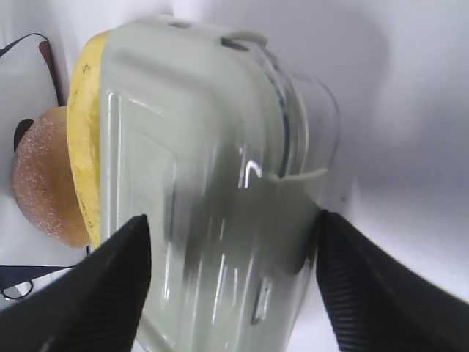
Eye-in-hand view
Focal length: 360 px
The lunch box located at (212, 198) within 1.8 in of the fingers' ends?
yes
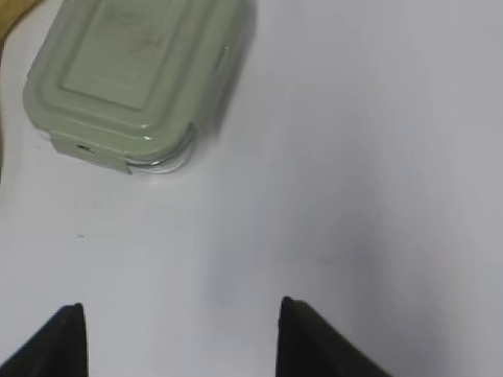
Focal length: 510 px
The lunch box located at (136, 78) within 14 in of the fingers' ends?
yes
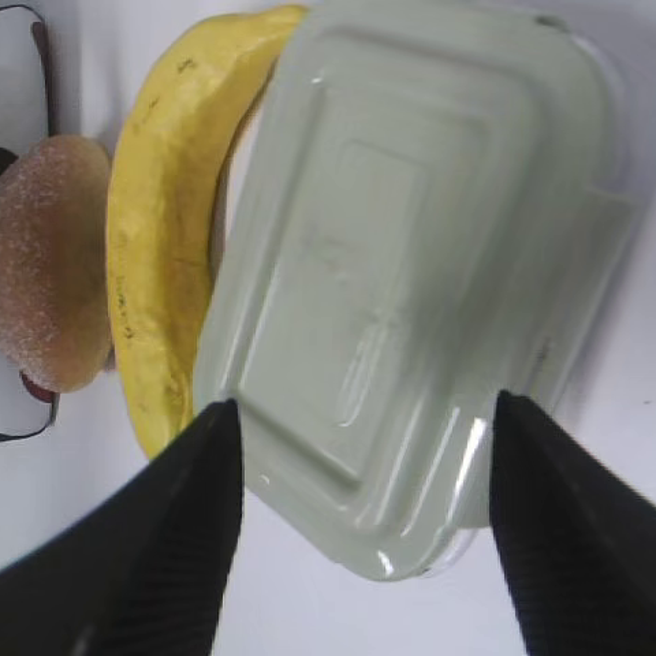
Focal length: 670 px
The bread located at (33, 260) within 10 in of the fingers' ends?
yes
